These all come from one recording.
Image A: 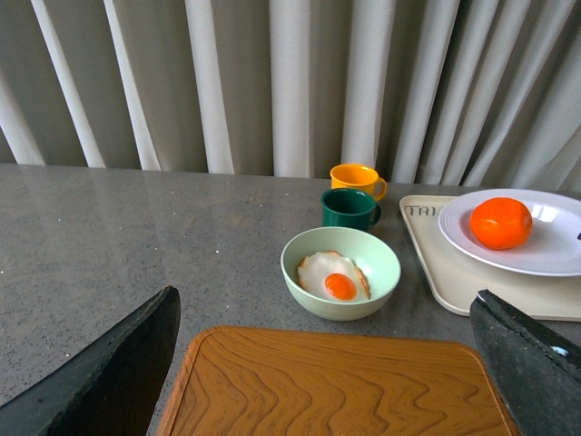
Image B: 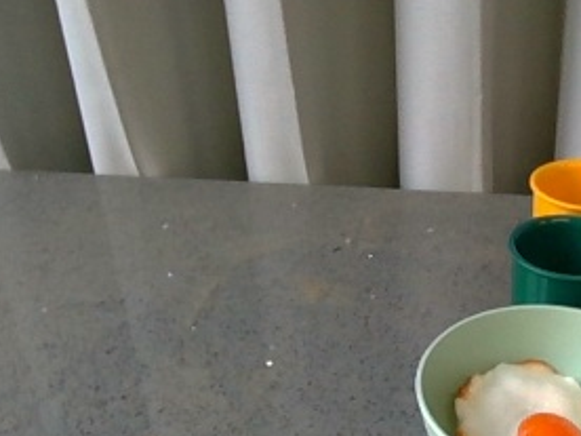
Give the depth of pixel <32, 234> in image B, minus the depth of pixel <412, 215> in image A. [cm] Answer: 8.9 centimetres
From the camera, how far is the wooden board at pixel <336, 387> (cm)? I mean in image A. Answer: 31.6 centimetres
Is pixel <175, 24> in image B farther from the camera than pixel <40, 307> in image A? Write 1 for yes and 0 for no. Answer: 1
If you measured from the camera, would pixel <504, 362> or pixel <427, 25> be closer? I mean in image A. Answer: pixel <504, 362>
